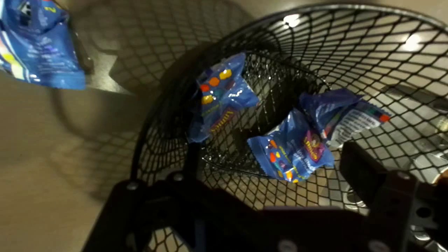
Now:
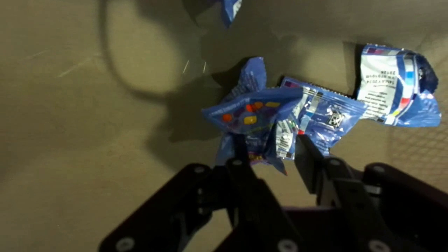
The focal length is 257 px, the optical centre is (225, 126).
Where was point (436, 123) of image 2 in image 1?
[79, 84]
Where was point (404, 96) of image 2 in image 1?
out of view
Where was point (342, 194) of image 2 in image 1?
on the gripper
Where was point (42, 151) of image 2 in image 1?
out of view
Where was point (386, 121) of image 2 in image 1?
[15, 74]
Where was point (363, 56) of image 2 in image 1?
out of view
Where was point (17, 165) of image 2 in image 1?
out of view
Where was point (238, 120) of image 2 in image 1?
moved
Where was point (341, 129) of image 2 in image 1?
out of view
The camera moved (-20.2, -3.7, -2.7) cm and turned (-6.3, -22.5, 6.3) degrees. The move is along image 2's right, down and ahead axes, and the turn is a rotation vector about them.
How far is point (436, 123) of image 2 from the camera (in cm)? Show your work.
Same point in image 1: (79, 84)
Lens distortion: small
With the camera's turn undone = (79, 84) rotated by (6.3, 22.5, -6.3) degrees = (187, 71)
Shift in x = 187 - 436 = -249 px
Pixels from centre = 187 - 225 = -38 px
Depth = (focal length × move right - pixels from centre × move ahead) / shift = (257 × (-20.2) - (-38) × (-2.7)) / (-249) = (-5191.4 - 102.6) / (-249) = -5294 / (-249) = 21.3 cm
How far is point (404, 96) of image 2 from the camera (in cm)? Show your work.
Same point in image 1: out of view, so can't triangulate
Estimated depth ≈ 19.1 cm
